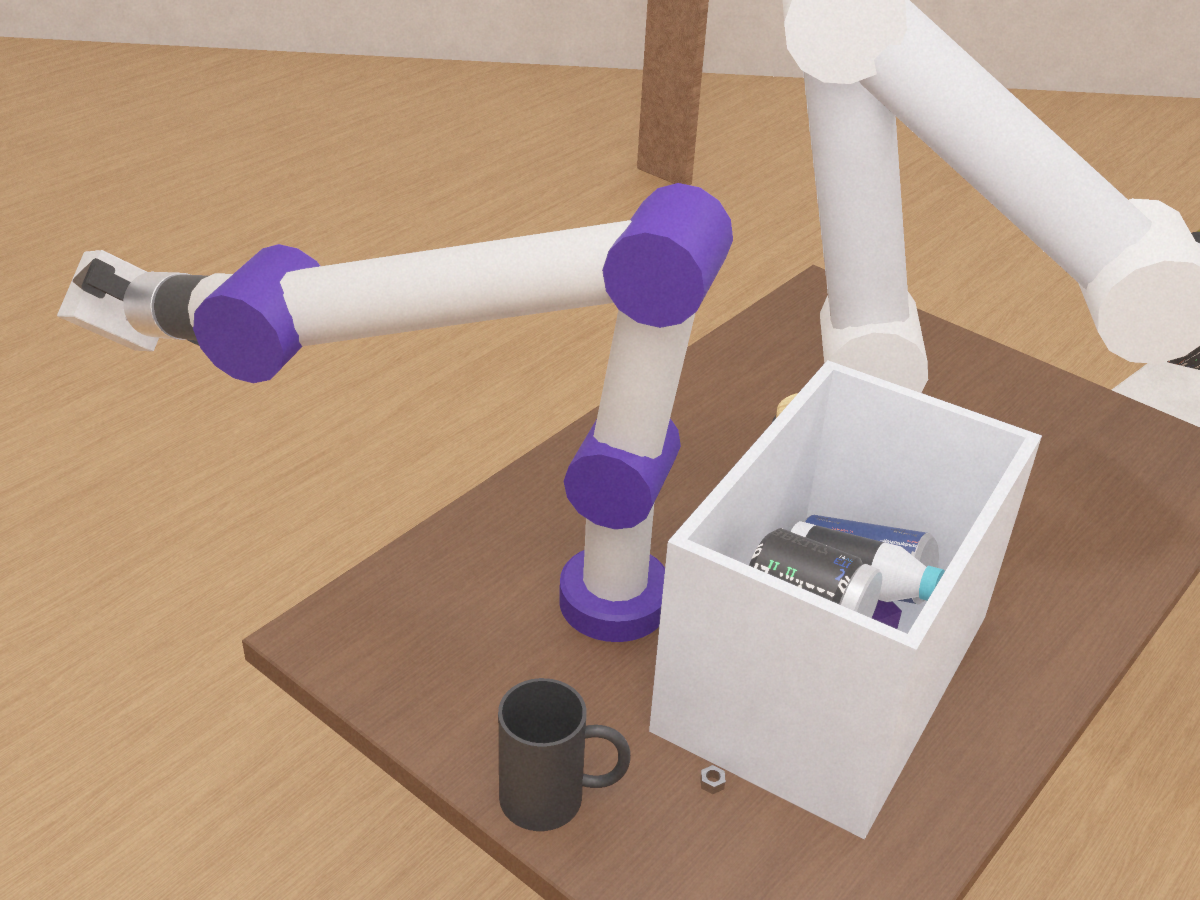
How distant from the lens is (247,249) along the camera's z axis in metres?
3.204

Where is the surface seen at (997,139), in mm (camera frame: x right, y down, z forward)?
(347, -271, 1141)

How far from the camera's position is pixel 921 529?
1.230 meters

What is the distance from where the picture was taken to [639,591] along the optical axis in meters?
1.210

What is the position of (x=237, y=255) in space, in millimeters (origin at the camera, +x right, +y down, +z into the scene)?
(-880, -472, 3179)

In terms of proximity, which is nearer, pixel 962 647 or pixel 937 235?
pixel 962 647

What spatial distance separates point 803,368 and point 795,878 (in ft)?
2.344

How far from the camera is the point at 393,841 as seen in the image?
1.889m

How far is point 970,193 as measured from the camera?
3.608 metres

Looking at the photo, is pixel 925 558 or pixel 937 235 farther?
pixel 937 235

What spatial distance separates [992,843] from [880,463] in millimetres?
349

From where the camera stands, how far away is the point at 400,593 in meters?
1.251

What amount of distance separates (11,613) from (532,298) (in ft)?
5.197

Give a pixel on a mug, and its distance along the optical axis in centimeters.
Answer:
(548,769), 99.9 centimeters

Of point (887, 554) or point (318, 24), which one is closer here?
point (887, 554)

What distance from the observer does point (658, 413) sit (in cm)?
107.5

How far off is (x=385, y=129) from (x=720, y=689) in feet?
9.941

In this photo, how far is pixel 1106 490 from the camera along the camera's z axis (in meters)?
1.420
